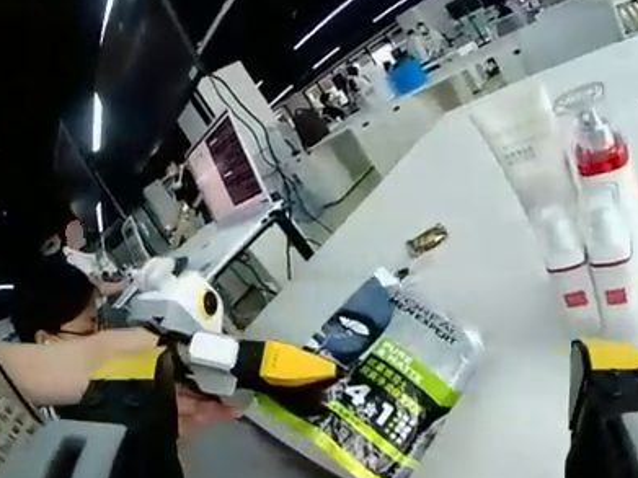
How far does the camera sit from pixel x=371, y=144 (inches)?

123.0 inches

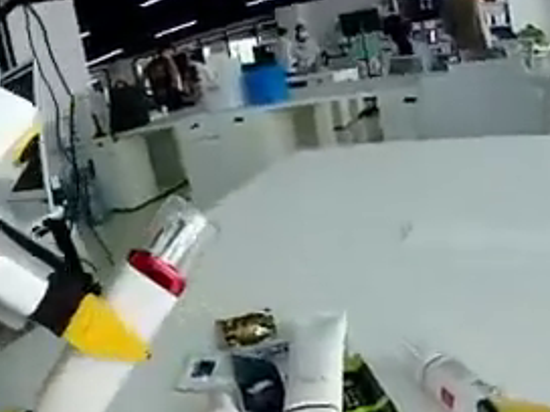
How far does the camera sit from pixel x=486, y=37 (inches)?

134.6 inches

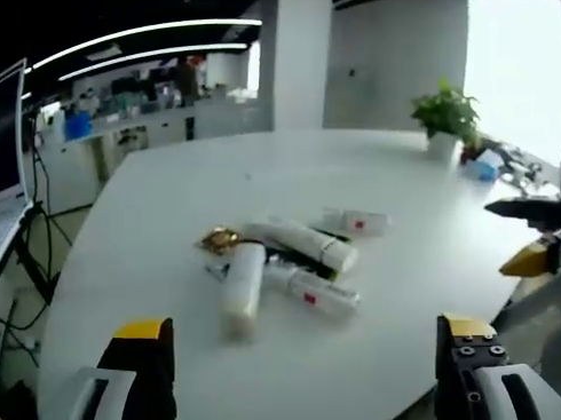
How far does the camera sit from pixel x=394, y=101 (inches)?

96.3 inches

